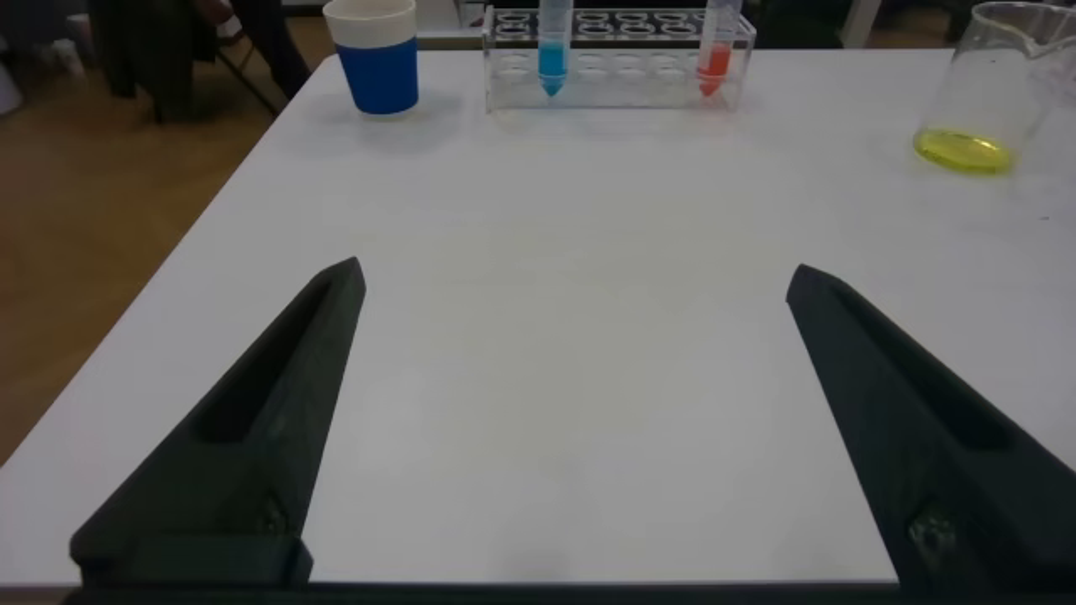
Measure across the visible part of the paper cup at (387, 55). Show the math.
True span ~ 6.4 cm
Edge pixels: (339, 57), (415, 55)
Span in pixels = sqrt((415 - 339)**2 + (57 - 55)**2) = 76 px
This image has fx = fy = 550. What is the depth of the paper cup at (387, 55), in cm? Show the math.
Distance = focal length * true span / span in pixels = 550 * 6.4 / 76 = 46.3 cm
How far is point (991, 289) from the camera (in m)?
0.336
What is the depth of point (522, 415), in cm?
27.1
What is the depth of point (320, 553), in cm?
22.3
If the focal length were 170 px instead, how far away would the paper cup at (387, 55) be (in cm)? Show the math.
Distance = focal length * true span / span in pixels = 170 * 6.4 / 76 = 14.3 cm
